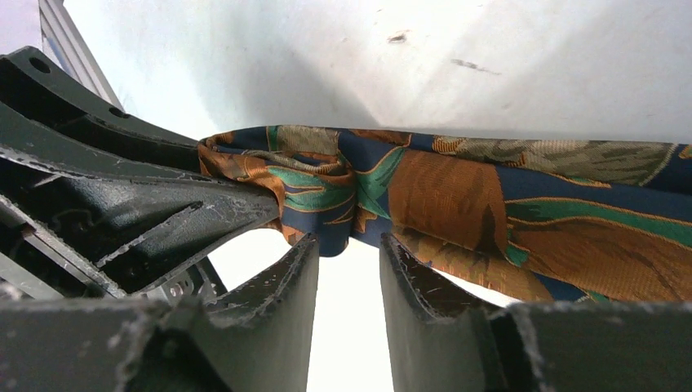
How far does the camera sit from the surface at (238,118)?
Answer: 21.8 centimeters
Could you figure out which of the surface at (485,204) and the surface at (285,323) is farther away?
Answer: The surface at (485,204)
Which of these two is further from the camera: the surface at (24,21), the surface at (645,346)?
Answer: The surface at (24,21)
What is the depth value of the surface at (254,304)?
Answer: 7.7 centimeters
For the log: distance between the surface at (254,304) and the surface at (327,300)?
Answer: 14.0 centimeters
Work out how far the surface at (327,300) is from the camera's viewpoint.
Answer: 21.1 centimeters
